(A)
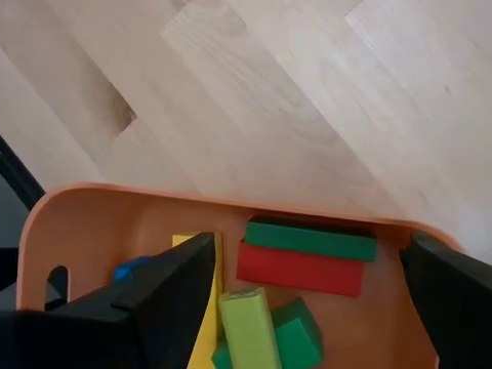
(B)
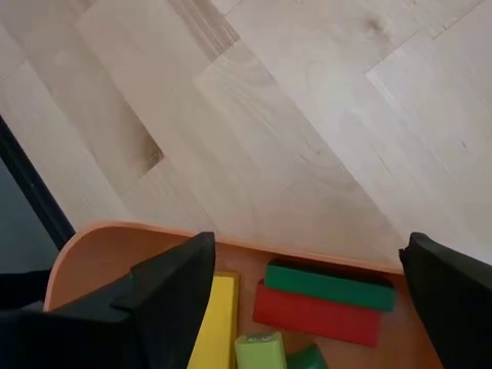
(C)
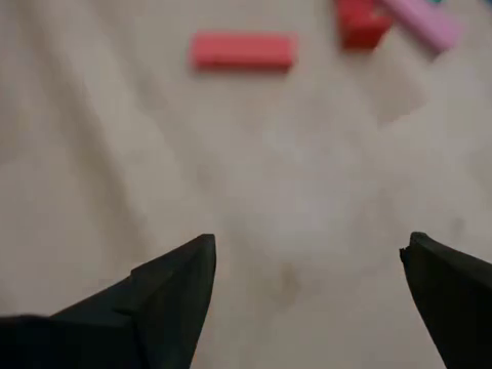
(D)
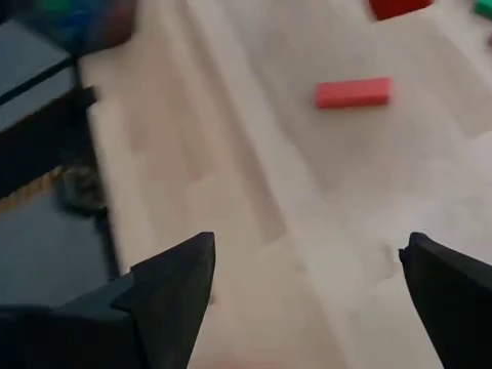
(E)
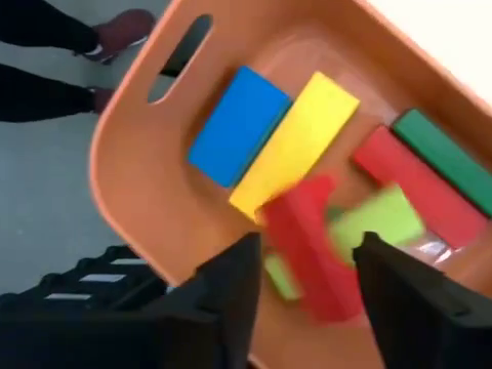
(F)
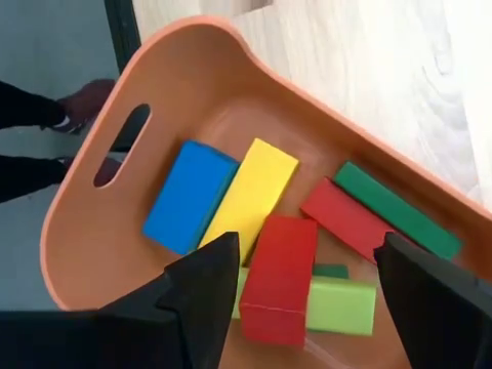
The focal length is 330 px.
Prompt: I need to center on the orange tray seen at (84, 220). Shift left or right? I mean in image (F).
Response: Left.

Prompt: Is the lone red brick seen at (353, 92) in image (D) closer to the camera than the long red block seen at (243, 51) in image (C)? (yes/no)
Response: No.

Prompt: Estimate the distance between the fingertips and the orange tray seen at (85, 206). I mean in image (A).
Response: 13.0 centimeters.

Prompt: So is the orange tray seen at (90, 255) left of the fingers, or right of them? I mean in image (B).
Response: Left.

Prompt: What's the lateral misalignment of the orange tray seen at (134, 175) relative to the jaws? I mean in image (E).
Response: Left by 8.2 centimeters.

